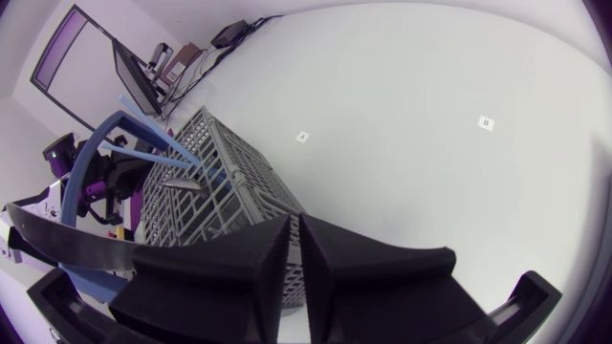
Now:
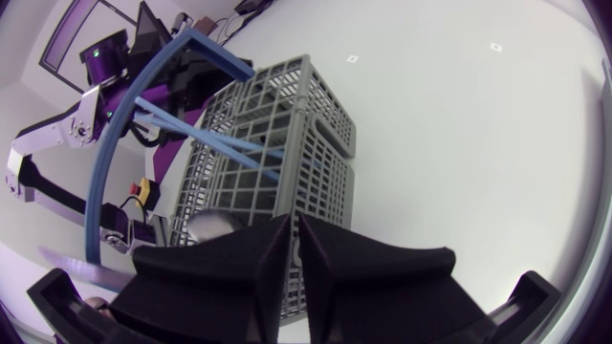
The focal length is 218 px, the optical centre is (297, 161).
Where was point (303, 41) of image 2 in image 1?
[260, 101]
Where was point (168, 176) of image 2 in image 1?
[141, 227]
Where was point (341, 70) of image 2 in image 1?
[289, 152]
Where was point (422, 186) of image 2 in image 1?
hidden
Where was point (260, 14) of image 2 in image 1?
[232, 52]
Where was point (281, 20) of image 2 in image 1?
[247, 65]
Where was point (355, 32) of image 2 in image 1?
[312, 96]
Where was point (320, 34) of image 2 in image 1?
[278, 93]
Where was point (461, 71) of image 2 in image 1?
[431, 167]
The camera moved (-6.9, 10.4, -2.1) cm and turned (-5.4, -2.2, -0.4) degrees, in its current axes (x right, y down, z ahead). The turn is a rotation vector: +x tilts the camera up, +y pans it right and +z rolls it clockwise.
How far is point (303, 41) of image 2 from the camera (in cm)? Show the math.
In image 1: (260, 101)
Lens distortion: too large to triangulate
Depth by eye ≈ 42.6 cm
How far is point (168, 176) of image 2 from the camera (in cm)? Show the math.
In image 1: (141, 227)
Lens distortion: too large to triangulate
Depth by eye ≈ 56.1 cm
